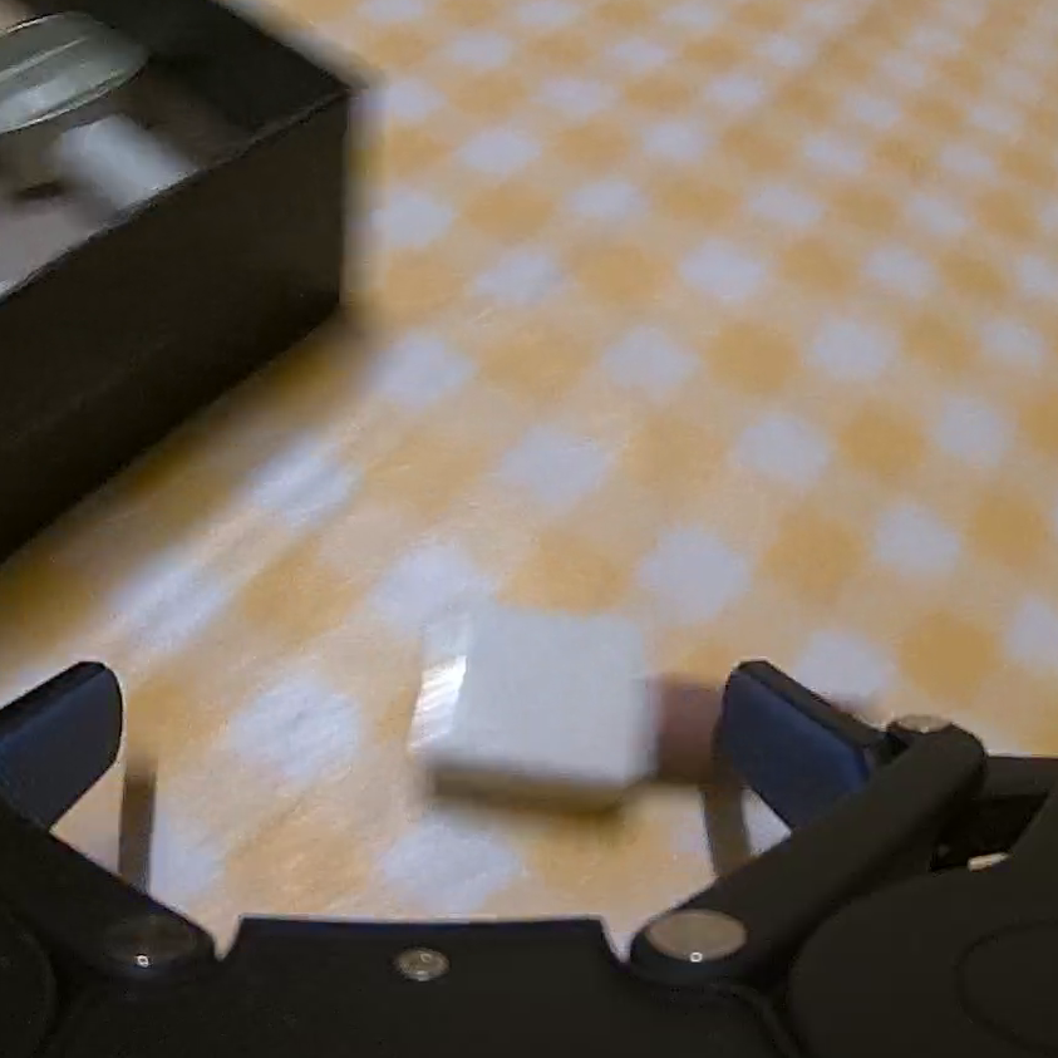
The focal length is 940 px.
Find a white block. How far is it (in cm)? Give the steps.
Location: (531, 708)
Opposite edges: (527, 798), (545, 613)
Span in pixels = √((545 − 527)² + (798 − 613)²) = 186 px
Real span ≈ 3.4 cm
Distance = focal length × real span / span in pixels = 940 × 3.4 / 186 = 17.2 cm
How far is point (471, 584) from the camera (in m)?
0.190
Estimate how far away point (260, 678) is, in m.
0.178
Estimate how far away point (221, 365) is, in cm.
20.8
